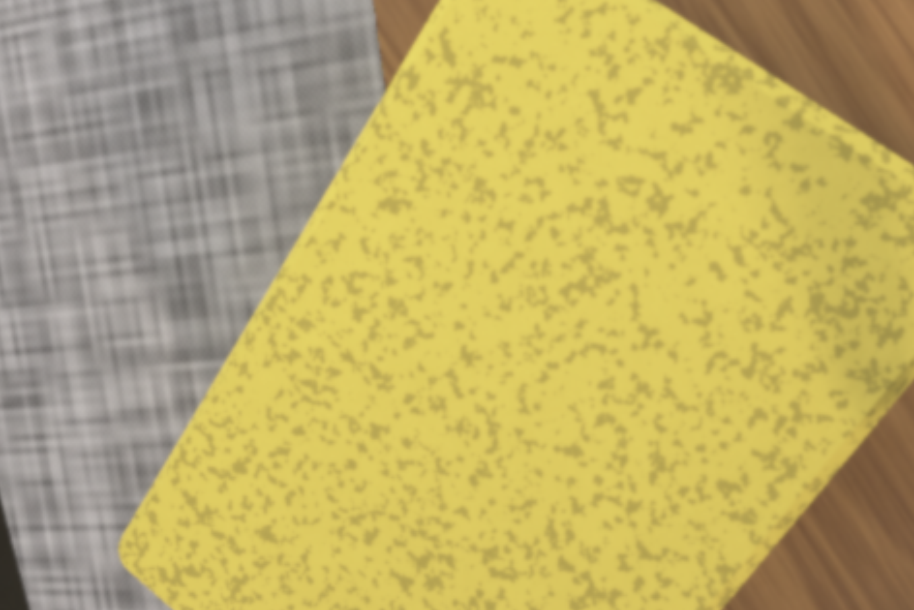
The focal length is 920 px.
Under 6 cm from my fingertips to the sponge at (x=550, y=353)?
Yes.

